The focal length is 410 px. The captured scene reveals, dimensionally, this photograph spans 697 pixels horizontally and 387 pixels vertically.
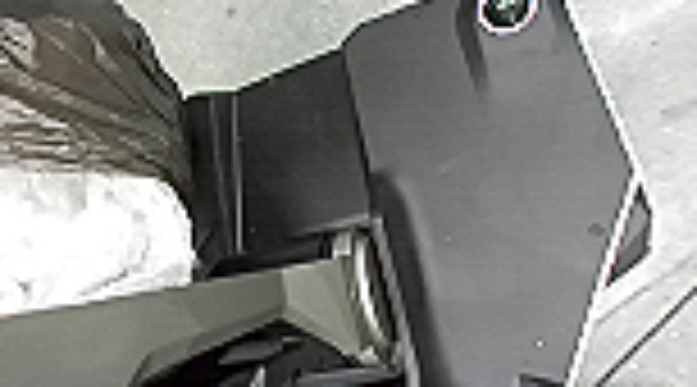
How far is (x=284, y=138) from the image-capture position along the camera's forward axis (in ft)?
1.856

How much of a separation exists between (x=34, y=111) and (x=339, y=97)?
336 millimetres

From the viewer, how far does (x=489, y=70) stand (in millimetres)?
446

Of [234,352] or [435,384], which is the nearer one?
[234,352]

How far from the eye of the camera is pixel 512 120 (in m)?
0.436

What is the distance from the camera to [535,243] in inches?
16.41

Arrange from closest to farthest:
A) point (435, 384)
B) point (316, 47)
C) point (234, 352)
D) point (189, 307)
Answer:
1. point (189, 307)
2. point (234, 352)
3. point (435, 384)
4. point (316, 47)

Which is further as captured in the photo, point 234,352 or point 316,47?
point 316,47

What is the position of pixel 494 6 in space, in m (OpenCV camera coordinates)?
(0.145, -0.187, 0.417)

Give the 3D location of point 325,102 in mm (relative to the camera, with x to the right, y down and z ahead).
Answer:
(-30, -121, 544)

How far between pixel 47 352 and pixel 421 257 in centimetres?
36.3

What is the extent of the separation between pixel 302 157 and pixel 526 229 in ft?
0.938

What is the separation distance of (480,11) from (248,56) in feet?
1.685

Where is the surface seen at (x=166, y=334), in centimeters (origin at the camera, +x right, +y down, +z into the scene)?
(-7.7, 6.0, 17.2)

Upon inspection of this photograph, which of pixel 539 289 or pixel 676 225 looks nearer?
pixel 539 289

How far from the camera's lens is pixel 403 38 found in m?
0.477

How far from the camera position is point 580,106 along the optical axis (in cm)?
41.4

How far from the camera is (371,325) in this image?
1.111ft

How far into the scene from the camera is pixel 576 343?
0.380 m

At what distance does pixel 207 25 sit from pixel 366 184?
1.904 feet

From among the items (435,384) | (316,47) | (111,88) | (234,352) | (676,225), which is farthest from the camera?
(316,47)

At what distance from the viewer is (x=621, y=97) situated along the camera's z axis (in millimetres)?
617

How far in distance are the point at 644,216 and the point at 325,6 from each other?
24.97 inches
